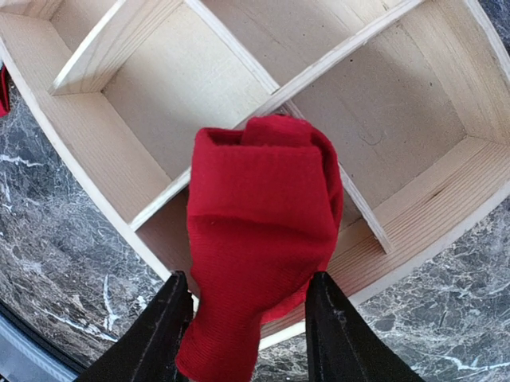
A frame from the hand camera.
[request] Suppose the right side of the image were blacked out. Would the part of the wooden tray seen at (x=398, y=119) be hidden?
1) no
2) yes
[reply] 2)
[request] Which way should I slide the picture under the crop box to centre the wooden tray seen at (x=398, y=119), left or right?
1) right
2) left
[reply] 2)
